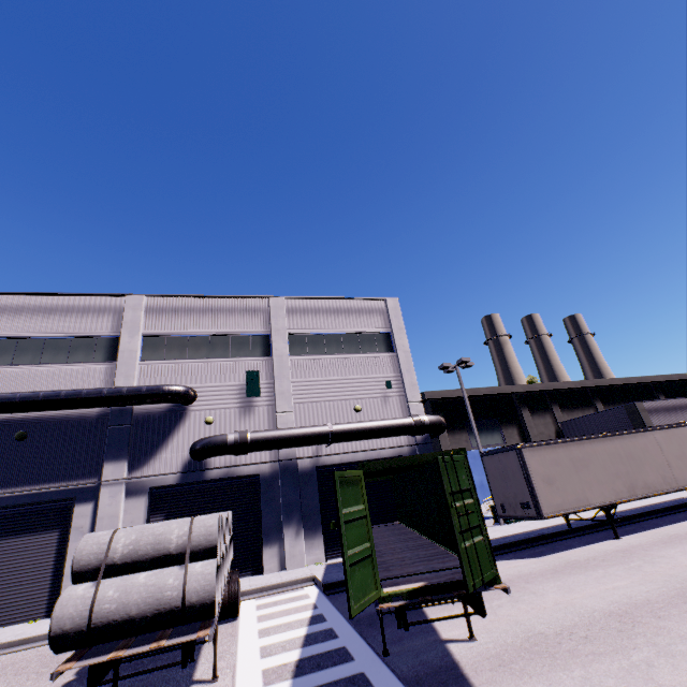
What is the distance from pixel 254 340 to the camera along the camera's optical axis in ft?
68.0

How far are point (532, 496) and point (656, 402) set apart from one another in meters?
25.2

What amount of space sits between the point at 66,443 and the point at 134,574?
13945 millimetres

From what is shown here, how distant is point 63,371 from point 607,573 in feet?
77.5

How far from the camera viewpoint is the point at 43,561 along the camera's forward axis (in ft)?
47.3

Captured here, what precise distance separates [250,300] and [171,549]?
669 inches

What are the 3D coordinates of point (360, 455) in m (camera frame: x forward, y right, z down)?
(19.27, 0.93, 6.29)

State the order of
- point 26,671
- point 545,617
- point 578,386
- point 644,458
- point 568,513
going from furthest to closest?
point 578,386, point 644,458, point 568,513, point 26,671, point 545,617

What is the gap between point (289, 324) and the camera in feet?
70.9

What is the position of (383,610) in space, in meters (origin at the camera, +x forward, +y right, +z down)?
(9.80, 1.15, 7.61)

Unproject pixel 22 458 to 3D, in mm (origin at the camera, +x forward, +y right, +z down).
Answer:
(15469, -14478, 5197)

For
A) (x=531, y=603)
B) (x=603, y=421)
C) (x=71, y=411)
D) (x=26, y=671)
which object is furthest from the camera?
(x=603, y=421)

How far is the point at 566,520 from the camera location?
52.3 ft

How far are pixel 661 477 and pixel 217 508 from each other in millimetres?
20522

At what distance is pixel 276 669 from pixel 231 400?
42.6ft

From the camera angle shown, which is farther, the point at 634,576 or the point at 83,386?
the point at 83,386

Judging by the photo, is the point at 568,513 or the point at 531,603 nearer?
the point at 531,603

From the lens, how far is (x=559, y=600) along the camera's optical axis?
28.2 ft

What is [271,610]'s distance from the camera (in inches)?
448

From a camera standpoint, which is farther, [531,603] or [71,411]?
[71,411]

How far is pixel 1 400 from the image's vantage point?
15211 millimetres

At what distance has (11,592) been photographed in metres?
13.8

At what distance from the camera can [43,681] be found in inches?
334
